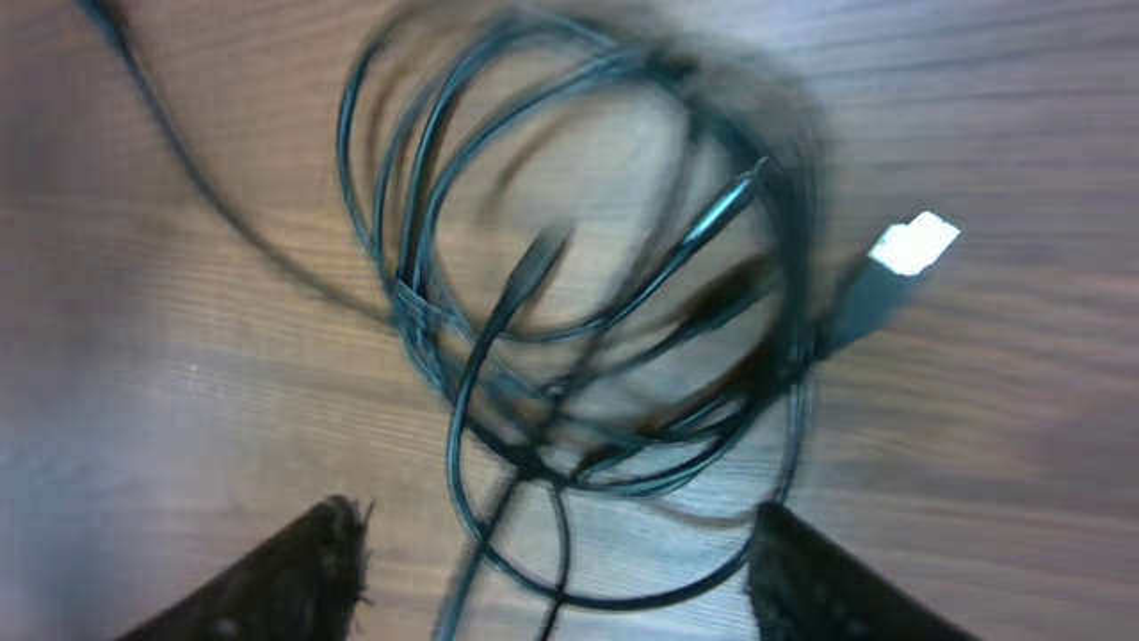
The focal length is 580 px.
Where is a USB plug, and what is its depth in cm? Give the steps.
Pixel: (899, 259)
Edge pixels: (829, 352), (935, 215)
Size in the image = sqrt((935 - 829)^2 + (352 - 215)^2) = 173 px
Actual size ≈ 5.1 cm
Depth = focal length * actual size / size in the image = 580 * 5.1 / 173 = 17.1 cm
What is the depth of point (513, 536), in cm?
25.7
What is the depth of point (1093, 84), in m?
0.15
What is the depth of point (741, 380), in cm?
20.3
